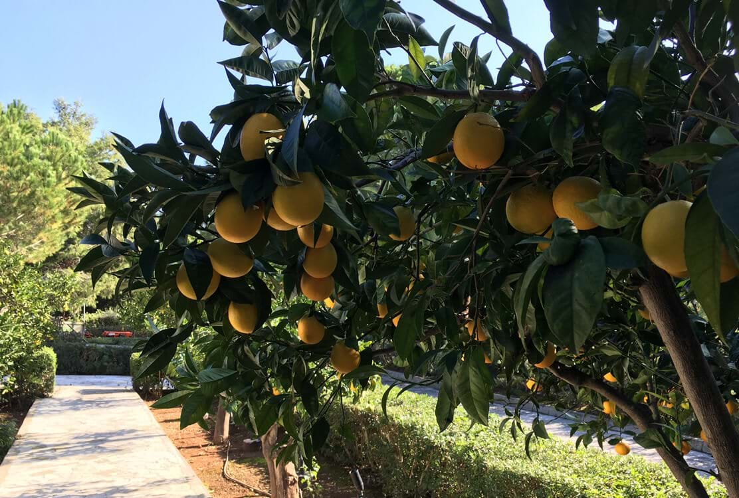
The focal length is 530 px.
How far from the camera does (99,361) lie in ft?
52.7

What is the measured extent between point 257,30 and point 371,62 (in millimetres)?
280

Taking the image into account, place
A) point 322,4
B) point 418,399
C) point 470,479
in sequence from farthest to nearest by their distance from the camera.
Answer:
point 418,399, point 470,479, point 322,4

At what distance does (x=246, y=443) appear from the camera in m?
7.27

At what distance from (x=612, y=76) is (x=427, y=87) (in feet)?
0.79

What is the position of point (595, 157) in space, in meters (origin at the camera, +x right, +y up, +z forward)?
(0.35, 0.14, 0.83)

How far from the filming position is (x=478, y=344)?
37.6 inches

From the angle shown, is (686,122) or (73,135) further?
(73,135)

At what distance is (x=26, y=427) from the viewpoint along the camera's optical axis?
25.8ft

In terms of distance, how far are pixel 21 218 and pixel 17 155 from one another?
1519 millimetres

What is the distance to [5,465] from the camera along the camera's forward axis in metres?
6.03

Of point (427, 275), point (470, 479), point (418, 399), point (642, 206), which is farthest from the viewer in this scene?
point (418, 399)

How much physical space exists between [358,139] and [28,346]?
976 cm

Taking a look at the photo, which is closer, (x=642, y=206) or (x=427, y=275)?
(x=642, y=206)

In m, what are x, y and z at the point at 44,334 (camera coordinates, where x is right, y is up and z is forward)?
(-5.45, -1.44, 8.95)

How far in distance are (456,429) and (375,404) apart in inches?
62.6

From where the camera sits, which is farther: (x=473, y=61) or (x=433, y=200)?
(x=433, y=200)

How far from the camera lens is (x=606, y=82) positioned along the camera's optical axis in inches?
27.5

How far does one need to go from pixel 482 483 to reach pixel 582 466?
2.52ft

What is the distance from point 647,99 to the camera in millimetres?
745

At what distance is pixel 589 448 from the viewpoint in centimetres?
477

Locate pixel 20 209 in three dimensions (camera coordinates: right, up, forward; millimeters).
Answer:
(-7711, 873, 11766)

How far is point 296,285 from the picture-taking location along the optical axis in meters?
0.99
